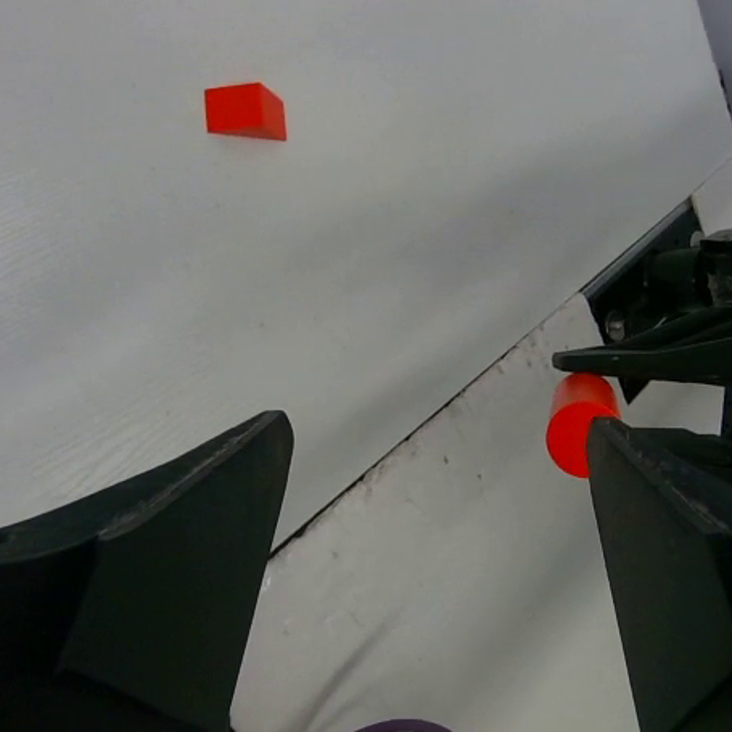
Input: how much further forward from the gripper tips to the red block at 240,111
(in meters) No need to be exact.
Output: around 0.25 m
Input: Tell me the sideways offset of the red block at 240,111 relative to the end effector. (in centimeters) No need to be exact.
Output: left: 12 cm
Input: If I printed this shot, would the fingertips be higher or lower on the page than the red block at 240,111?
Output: lower
